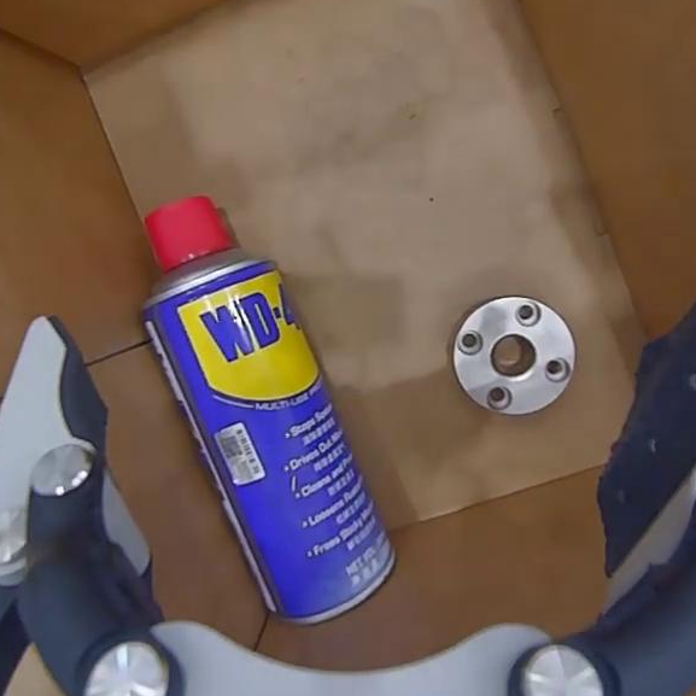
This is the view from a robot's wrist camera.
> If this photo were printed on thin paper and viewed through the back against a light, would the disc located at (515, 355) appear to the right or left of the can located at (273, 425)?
Left
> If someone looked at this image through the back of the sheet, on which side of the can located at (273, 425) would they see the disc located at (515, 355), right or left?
Left
